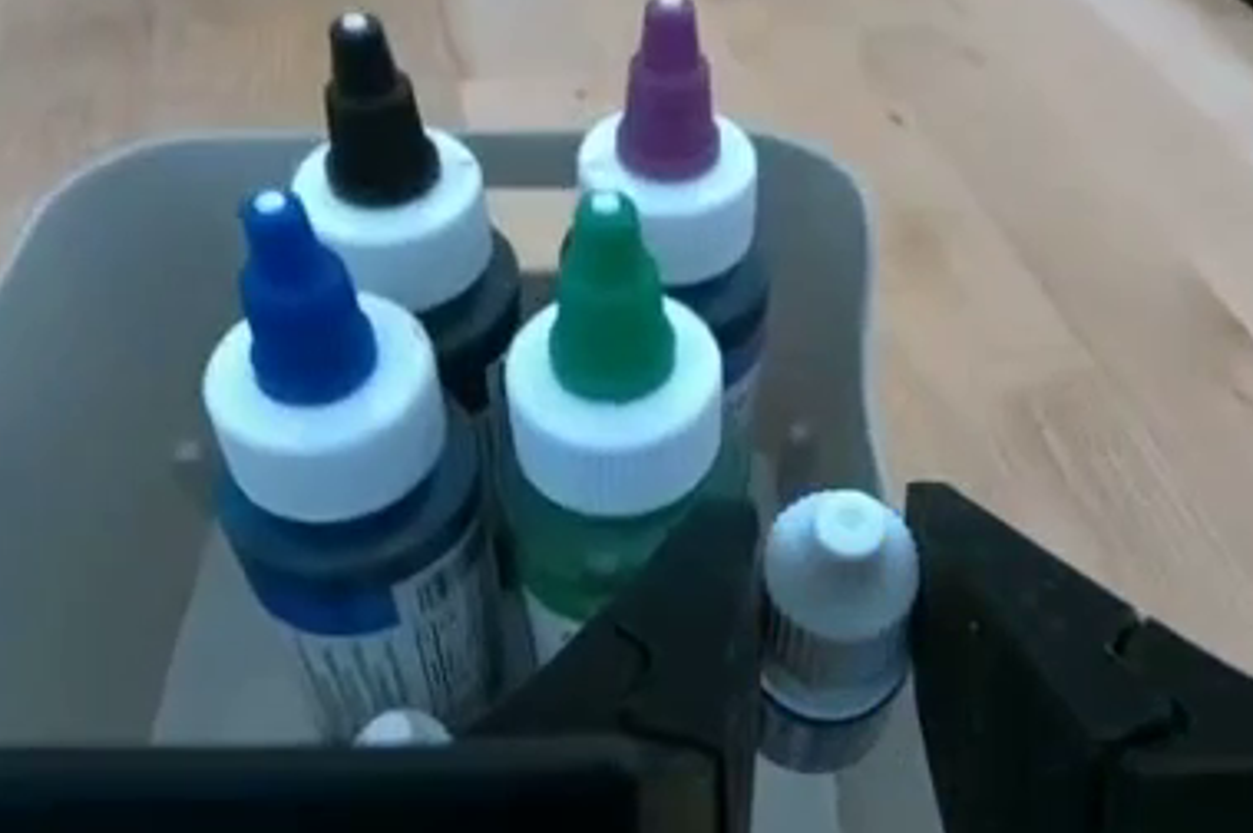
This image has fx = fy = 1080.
gripper opening for the small bottle at x=348, y=507: 0.03 m
sensor-to-white cap at x=841, y=556 distance: 0.09 m
the small bottle at x=348, y=507 range from camera: 0.13 m
